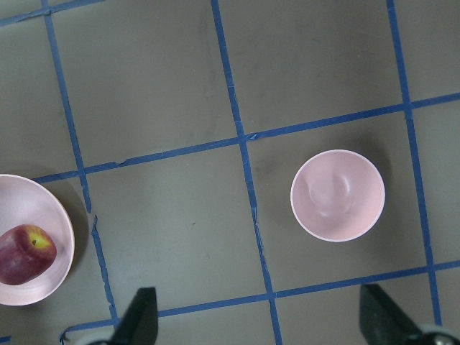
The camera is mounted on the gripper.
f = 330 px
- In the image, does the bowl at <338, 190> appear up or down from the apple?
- up
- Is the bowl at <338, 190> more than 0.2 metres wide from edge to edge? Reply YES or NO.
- NO
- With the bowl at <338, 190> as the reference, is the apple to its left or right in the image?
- left
